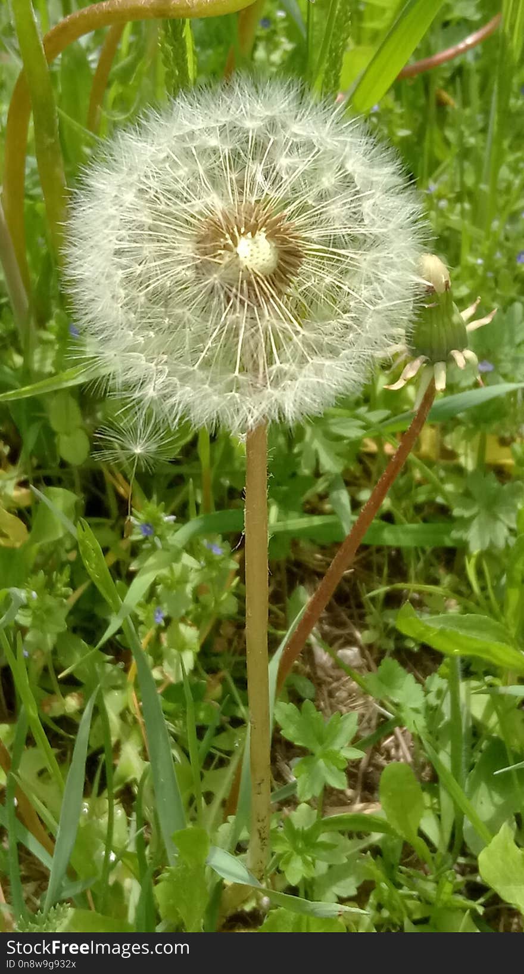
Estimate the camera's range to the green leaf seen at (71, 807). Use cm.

~17.8 centimeters

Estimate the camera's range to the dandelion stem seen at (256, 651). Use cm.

~17.3 centimeters

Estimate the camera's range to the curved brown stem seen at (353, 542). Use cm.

~19.0 centimeters

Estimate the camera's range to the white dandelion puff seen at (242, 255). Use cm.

~17.4 centimeters

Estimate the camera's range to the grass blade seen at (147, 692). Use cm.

~18.0 centimeters

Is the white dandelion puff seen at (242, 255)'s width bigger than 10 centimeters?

nope

